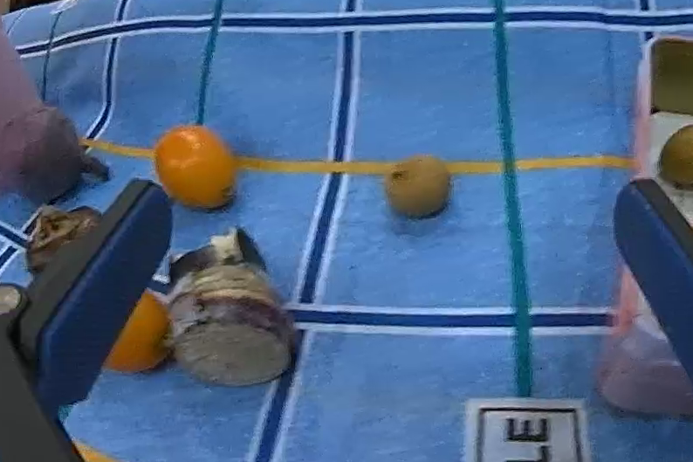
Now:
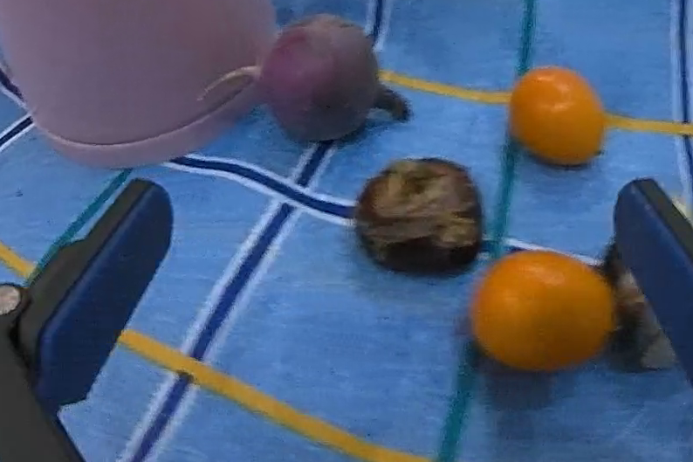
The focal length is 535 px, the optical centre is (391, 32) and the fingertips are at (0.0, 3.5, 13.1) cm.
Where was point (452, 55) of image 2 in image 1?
[152, 123]
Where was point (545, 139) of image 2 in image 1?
[183, 188]
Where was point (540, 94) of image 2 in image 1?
[176, 150]
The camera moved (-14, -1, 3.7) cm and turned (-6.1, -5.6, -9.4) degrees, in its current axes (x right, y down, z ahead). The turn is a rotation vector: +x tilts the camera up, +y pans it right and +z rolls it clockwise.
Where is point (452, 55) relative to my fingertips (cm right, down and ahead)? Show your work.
Match in image 1: (152, 123)
Lens distortion: too large to triangulate
Depth by eye ≈ 25.4 cm
Right of the camera = (x − centre x) × depth / focal length = (452 − 391) × 25.4 / 535 = 2.9 cm
Down from the camera = (y − centre y) × depth / focal length = (55 − 32) × 25.4 / 535 = 1.1 cm
Offset = (right, down, depth) − fingertips = (2.9, 1.1, 25.4) − (0.0, 3.5, 13.1) = (2.9, -2.4, 12.3) cm
Between the fingers? no
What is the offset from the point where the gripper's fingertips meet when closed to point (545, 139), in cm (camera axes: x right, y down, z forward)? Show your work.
Match in image 1: (183, 188)
Lens distortion: too large to triangulate
Depth by eye ≈ 19.4 cm
Right of the camera ≈ 5.8 cm
Down from the camera ≈ 4.0 cm
Offset = (right, down, depth) − fingertips = (5.8, 4.0, 19.4) − (0.0, 3.5, 13.1) = (5.8, 0.5, 6.3) cm
Between the fingers? no
